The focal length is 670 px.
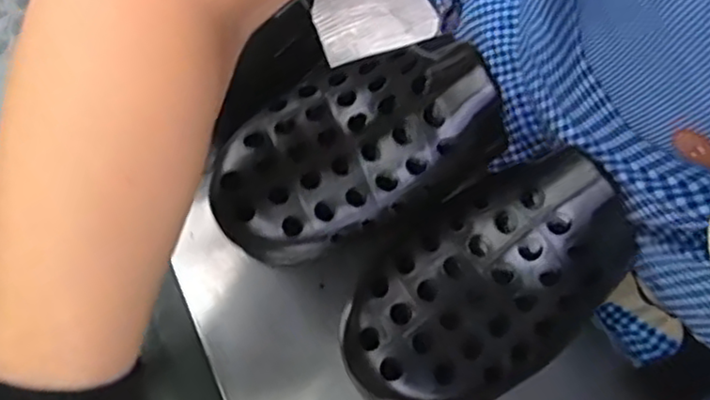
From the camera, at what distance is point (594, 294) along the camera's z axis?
0.292 m

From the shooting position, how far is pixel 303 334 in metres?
0.396

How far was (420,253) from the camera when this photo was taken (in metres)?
0.284

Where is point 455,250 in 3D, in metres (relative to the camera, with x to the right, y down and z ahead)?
(0.041, 0.020, 0.279)

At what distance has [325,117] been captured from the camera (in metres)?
0.283

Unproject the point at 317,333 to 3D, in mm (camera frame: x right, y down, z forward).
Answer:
(-21, 75, 385)

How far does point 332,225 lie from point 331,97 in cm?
5.6

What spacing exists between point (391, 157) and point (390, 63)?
45 mm

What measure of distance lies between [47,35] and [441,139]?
147 mm

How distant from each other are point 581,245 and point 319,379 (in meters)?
0.187

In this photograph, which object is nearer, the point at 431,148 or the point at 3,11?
the point at 431,148

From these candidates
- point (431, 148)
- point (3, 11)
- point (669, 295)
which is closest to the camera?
point (431, 148)

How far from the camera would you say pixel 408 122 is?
10.50 inches

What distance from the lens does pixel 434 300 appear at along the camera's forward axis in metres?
0.277

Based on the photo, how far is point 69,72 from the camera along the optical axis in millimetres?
190

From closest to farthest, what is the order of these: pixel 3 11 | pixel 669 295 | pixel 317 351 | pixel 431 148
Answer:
pixel 431 148
pixel 669 295
pixel 317 351
pixel 3 11

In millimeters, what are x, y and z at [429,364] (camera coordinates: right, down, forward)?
(29, 65, 273)

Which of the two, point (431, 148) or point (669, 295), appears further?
point (669, 295)

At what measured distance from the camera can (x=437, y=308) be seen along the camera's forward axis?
276mm

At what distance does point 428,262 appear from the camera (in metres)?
0.280

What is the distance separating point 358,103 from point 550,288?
0.359ft

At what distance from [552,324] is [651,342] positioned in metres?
0.119
